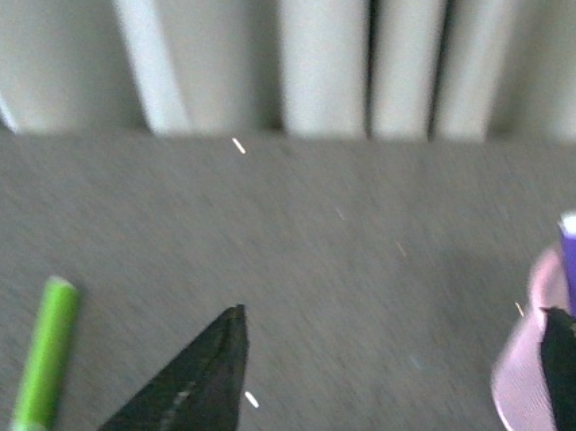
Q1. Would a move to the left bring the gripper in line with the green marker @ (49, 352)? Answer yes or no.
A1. yes

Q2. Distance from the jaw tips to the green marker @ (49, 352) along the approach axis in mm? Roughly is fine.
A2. 161 millimeters

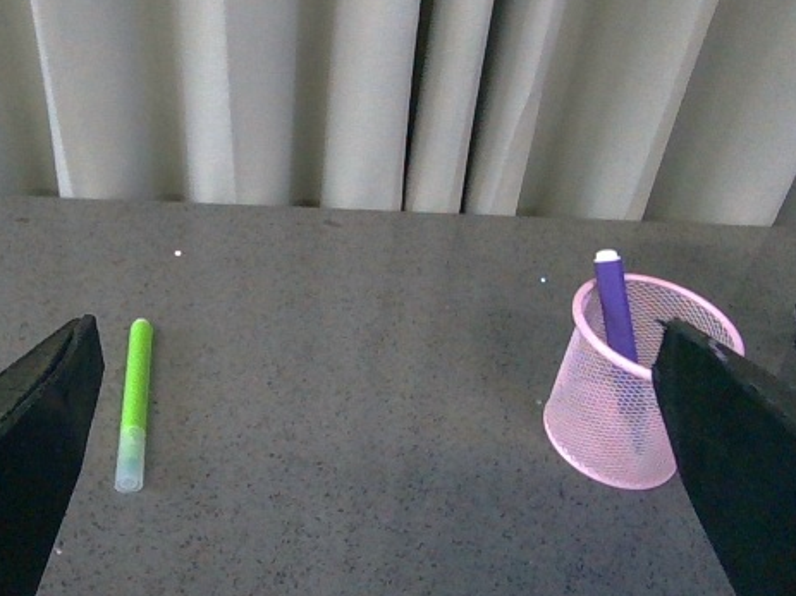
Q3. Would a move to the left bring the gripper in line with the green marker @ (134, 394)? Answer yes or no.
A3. yes

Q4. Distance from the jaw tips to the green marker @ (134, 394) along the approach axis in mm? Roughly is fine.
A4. 239 millimeters

